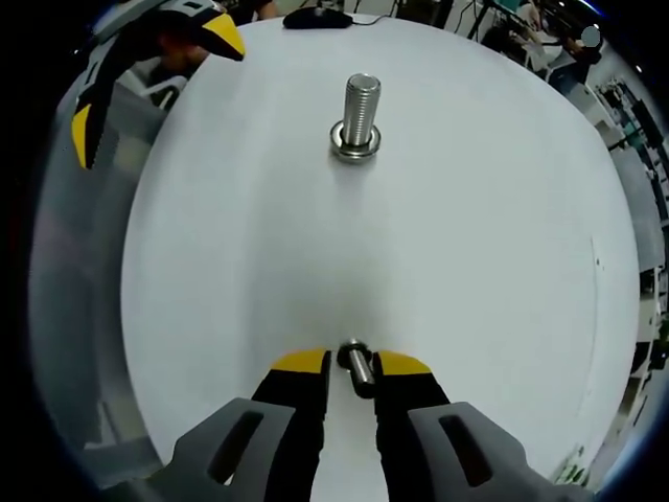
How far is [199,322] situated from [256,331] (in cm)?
4.6

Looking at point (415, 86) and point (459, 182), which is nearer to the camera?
point (459, 182)

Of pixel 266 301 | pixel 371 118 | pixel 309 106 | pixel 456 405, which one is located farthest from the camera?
pixel 309 106

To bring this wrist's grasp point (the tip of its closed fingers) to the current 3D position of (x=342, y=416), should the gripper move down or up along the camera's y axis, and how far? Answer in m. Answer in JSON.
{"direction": "down", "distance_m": 0.046}

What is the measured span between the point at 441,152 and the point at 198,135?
22.2 centimetres

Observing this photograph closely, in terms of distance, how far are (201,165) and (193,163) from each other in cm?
1.1

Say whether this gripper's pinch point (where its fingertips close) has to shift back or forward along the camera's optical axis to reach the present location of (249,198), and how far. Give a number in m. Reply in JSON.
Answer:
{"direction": "forward", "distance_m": 0.020}

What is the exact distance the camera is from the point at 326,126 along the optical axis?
158 millimetres

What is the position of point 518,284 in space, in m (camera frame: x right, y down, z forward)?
(0.147, 0.024, 0.140)

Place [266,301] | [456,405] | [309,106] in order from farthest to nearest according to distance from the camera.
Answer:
1. [309,106]
2. [266,301]
3. [456,405]

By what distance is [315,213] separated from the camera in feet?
0.47

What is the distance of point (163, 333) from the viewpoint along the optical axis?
125mm

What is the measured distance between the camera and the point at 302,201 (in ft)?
0.48

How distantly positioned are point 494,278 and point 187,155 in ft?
0.92

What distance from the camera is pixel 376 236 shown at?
14.3cm

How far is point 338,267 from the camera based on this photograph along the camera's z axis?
0.454 feet

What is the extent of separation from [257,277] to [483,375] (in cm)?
18.1

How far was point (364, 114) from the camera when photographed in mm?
108

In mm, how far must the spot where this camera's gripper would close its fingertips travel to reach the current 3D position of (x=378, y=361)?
36

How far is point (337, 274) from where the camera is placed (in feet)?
0.45

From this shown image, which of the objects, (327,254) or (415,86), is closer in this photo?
(327,254)

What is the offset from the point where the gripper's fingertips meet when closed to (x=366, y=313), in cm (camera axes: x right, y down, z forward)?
(1.1, -2.6, 0.8)

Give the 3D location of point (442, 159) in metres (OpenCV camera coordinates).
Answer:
(0.082, -0.079, 0.156)

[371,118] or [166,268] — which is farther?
[166,268]

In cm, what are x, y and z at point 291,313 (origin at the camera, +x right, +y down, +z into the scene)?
(-3.2, 3.5, 13.3)

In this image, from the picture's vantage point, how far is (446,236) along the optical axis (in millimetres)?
144

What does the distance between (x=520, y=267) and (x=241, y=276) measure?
0.22m
